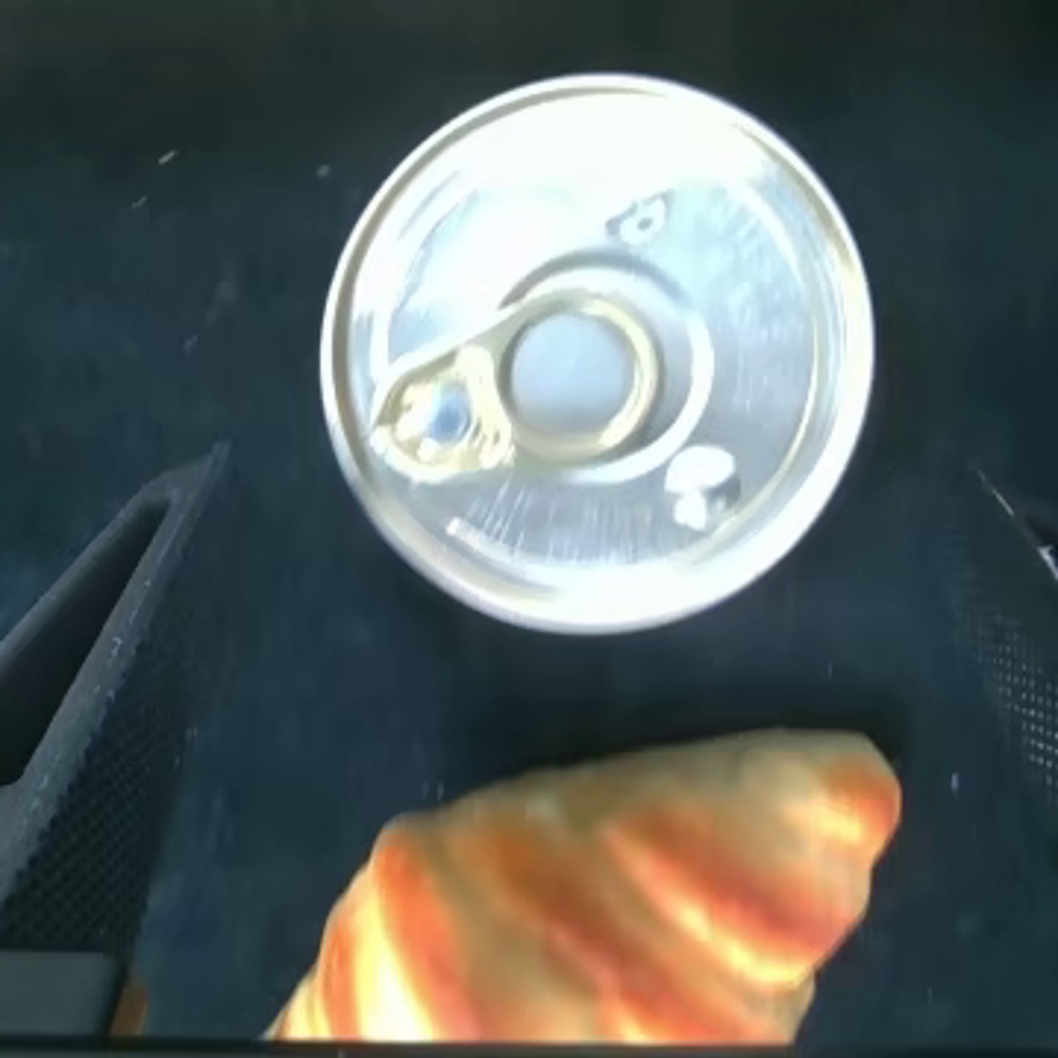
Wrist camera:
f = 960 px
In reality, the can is 2.6 inches wide.
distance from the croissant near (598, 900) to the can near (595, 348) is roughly 3.3 inches
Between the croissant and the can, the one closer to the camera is the can.
